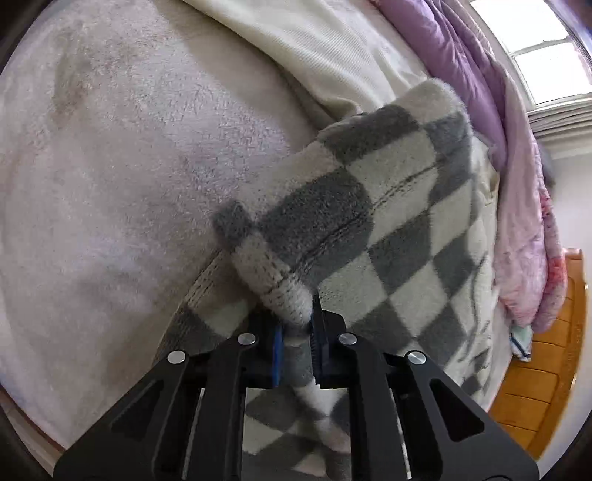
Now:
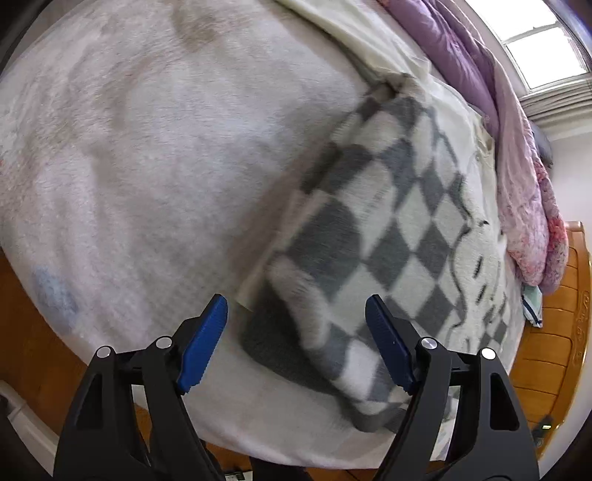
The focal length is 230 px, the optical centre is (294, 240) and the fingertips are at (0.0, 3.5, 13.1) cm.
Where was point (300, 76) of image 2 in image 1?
[183, 139]
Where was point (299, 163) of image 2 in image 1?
[170, 293]
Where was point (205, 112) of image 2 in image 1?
[61, 230]
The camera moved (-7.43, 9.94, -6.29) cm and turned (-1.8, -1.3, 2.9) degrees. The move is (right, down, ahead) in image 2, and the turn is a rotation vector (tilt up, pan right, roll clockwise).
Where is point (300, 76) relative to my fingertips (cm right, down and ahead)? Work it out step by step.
In image 1: (183, 139)
Lens distortion: too large to triangulate
Estimated depth ≈ 18.7 cm
Right of the camera ≈ 0.6 cm
Down from the camera ≈ -16.5 cm
From the fingertips = (right, down, depth) - fingertips = (0.6, -16.5, 18.7) - (0.0, 3.5, 13.1) = (0.6, -20.0, 5.6) cm
Would closing now pinch that exact spot? no
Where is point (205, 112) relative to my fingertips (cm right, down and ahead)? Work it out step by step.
In image 1: (61, 230)
Lens distortion: too large to triangulate
Estimated depth ≈ 15.4 cm
Right of the camera ≈ -7.2 cm
Down from the camera ≈ -10.3 cm
From the fingertips = (right, down, depth) - fingertips = (-7.2, -10.3, 15.4) - (0.0, 3.5, 13.1) = (-7.2, -13.8, 2.3) cm
Would closing now pinch that exact spot? no
